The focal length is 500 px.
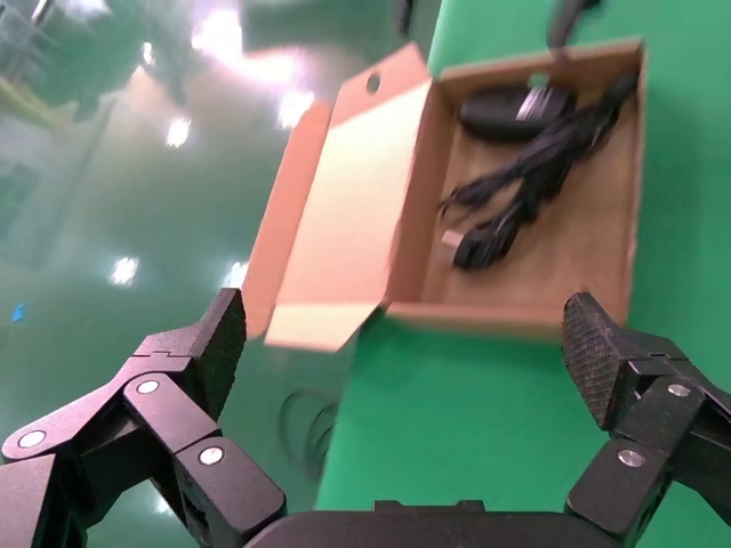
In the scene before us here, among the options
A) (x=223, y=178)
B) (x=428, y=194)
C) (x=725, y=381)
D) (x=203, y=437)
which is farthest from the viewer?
(x=223, y=178)

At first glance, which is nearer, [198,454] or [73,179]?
[198,454]

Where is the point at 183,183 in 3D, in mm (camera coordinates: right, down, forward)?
(-693, -346, 1904)

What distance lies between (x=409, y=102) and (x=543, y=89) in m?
0.127

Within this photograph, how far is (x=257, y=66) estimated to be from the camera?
1985mm

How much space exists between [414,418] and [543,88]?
30.4 centimetres

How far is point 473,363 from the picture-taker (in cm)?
40.9

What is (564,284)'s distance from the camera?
392mm

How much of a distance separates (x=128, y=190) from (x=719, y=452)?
2.248 meters

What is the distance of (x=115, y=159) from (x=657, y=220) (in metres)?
2.281

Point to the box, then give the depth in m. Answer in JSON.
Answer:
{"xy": [511, 311], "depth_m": 0.371}

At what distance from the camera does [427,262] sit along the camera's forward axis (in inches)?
17.90

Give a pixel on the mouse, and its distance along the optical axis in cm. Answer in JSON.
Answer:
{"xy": [514, 111], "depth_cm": 42.8}

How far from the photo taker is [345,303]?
47.6cm

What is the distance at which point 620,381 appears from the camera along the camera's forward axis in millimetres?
121

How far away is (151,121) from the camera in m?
2.170

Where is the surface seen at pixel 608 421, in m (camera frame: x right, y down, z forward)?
(0.063, 0.038, 0.126)

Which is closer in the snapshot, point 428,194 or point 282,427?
point 428,194

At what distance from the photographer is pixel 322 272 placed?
0.513 meters
